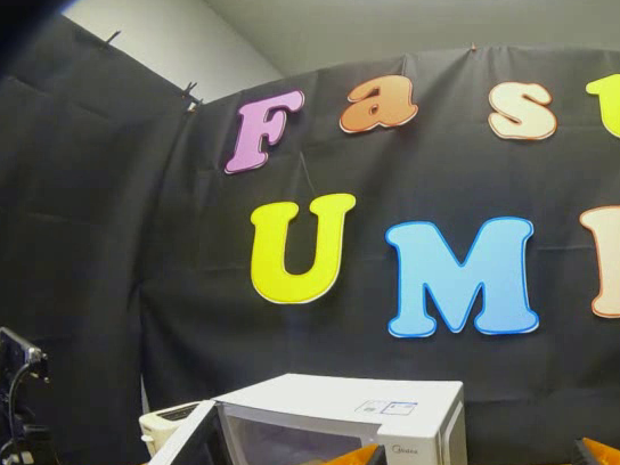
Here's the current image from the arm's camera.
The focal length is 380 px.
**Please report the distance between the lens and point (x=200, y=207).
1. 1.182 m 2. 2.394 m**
1

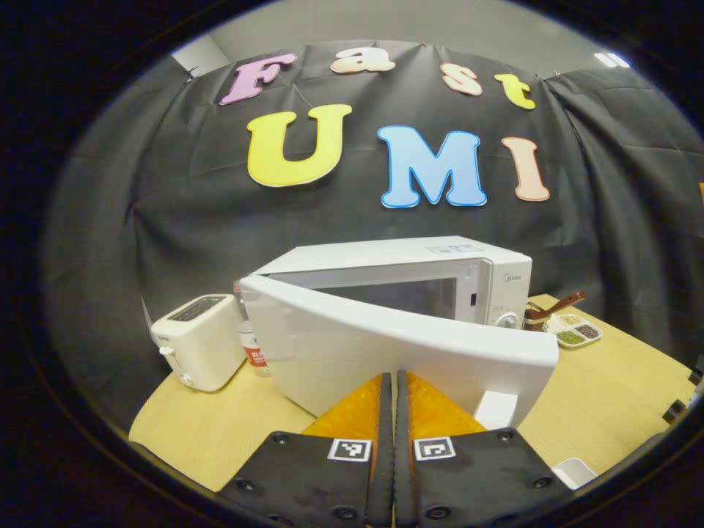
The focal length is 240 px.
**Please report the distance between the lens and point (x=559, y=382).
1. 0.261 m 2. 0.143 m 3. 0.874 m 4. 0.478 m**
1

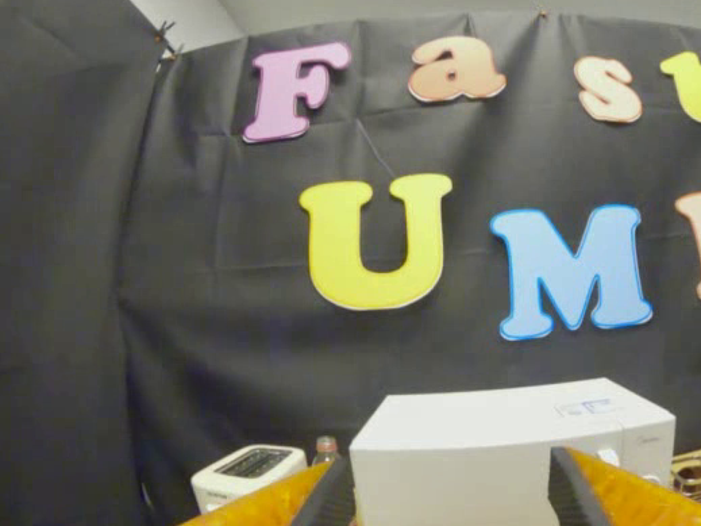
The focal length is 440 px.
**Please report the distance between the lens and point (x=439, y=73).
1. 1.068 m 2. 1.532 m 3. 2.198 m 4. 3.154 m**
1

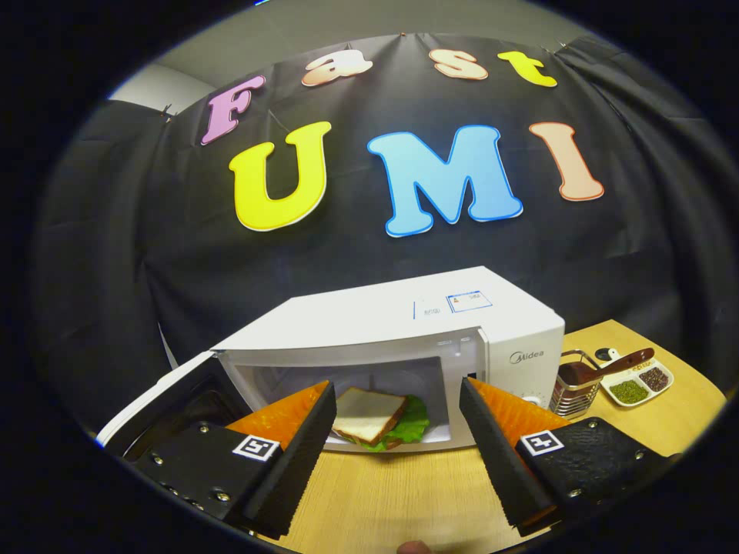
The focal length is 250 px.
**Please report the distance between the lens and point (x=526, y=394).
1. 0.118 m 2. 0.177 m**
2

